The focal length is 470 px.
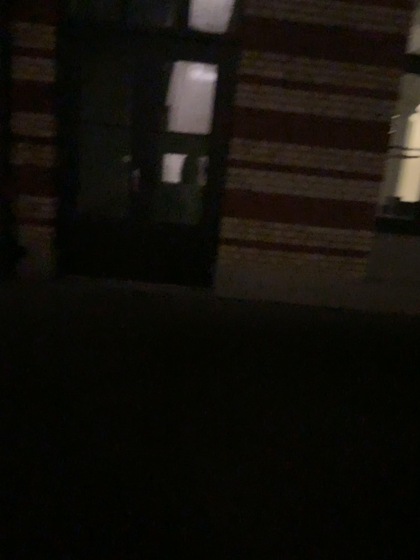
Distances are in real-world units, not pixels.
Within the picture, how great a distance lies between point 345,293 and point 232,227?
54.7 inches

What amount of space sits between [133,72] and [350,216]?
2569mm

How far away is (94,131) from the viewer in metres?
4.68

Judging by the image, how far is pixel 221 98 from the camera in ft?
15.1

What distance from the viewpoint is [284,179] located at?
15.2 feet

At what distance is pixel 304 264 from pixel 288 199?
2.29 feet

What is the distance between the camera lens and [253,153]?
457cm

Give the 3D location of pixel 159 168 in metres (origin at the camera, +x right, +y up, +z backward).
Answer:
(-0.51, 1.08, -4.81)

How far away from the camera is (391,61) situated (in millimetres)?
4383

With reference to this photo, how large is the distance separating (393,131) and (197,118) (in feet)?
6.33

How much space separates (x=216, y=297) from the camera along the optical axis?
4.84 metres

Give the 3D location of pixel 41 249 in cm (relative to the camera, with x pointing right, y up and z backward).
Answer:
(-170, 25, -474)

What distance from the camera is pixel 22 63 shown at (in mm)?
4281

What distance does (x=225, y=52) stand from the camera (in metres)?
4.48

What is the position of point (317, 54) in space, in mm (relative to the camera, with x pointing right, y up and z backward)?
(1002, 2033, -4348)

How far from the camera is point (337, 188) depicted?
4.66 metres
